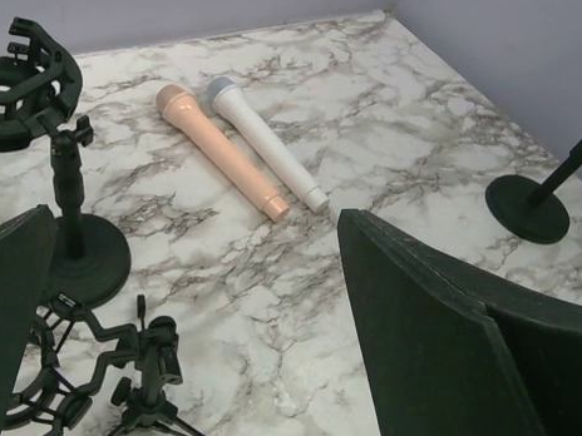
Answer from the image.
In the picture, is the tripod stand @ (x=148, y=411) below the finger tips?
yes
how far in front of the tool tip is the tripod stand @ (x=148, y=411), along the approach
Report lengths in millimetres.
9 mm
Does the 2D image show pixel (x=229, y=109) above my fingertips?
yes
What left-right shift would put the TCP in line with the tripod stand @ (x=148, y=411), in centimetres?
4.7 cm to the left
